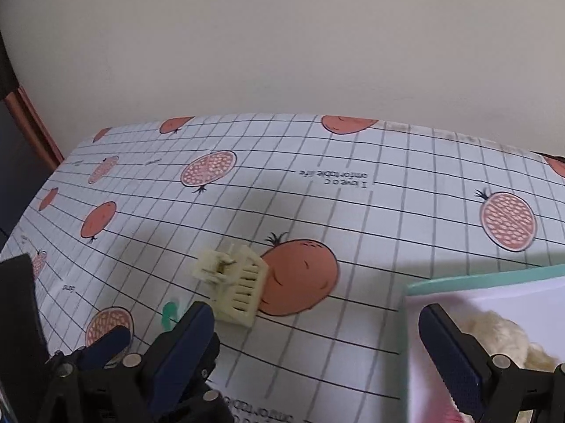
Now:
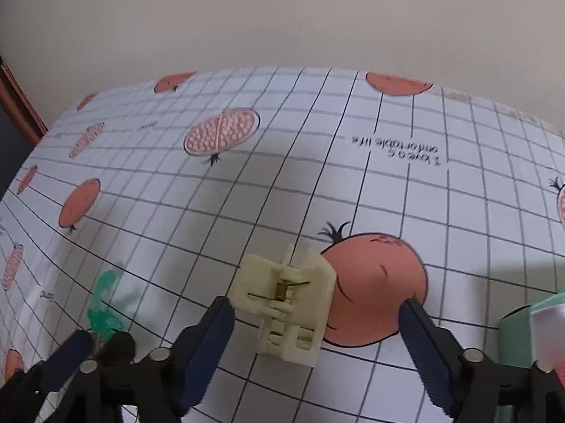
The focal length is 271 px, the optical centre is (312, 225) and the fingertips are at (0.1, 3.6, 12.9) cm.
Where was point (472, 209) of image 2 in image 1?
[387, 220]
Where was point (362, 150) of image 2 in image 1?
[306, 180]
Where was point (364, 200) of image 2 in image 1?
[300, 216]
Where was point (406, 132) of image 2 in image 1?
[344, 163]
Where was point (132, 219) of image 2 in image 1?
[140, 232]
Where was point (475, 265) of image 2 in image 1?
[382, 262]
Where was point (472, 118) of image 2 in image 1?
[407, 146]
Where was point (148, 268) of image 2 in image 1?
[150, 265]
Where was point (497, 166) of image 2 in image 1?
[420, 184]
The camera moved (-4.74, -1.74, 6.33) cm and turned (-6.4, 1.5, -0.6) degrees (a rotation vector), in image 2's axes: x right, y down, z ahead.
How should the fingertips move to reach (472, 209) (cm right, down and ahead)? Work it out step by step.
Same point in image 1: (387, 220)
Lens distortion: too large to triangulate
Depth by eye ≈ 15.3 cm
Right of the camera ≈ 10.3 cm
Down from the camera ≈ -1.0 cm
From the fingertips = (right, down, depth) − fingertips = (10.3, -1.0, 15.3) − (0.1, 3.6, 12.9) = (10.2, -4.6, 2.4) cm
Between the fingers? no
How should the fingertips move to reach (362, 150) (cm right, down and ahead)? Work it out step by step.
Same point in image 1: (306, 180)
Lens distortion: small
Without the rotation = (306, 180) rotated by (6.4, -1.5, 0.6) degrees = (299, 148)
Disparity in x = 299 − 362 = -63 px
Pixels from centre = 299 − 312 = -13 px
Depth = (focal length × move right − pixels from centre × move ahead) ÷ disparity = (271 × (-4.74) − (-13) × 6.33) ÷ (-63) = (-1284.54 − (-82.29)) ÷ (-63) = -1202.25 ÷ (-63) = 19.1 cm
Right of the camera ≈ 3.6 cm
Down from the camera ≈ -5.4 cm
From the fingertips = (right, down, depth) − fingertips = (3.6, -5.4, 19.1) − (0.1, 3.6, 12.9) = (3.5, -9.0, 6.2) cm
Between the fingers? no
